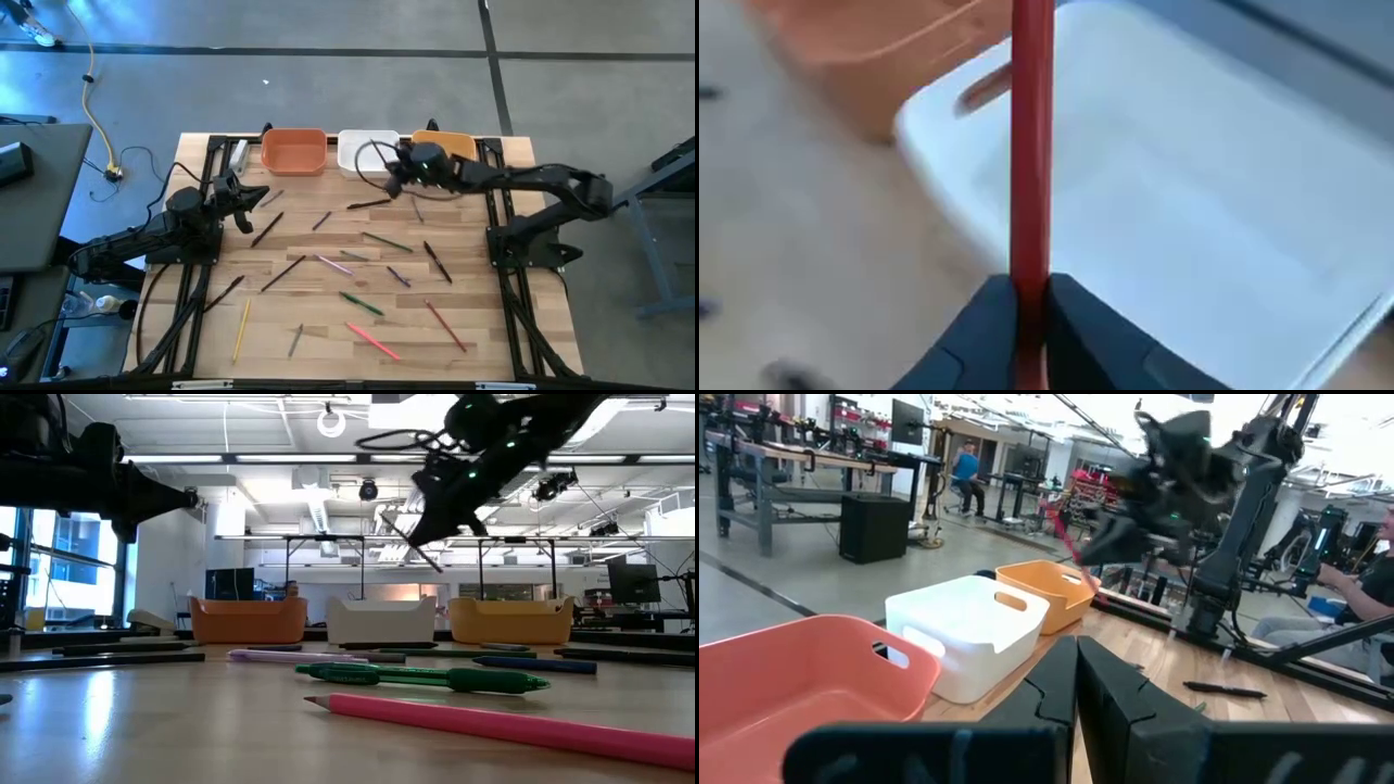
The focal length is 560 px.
the point at <1026, 301> observed depth = 9.8 cm
the red pencil seen at <1029, 98> distance to camera = 9.8 cm
more distant: the point at <776, 69> or the point at <1068, 13> = the point at <776, 69>
larger camera distance the point at <714, 143> or the point at <976, 212> = the point at <714, 143>
the red pencil seen at <1029, 98> ↔ the point at <714, 143> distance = 32.0 cm
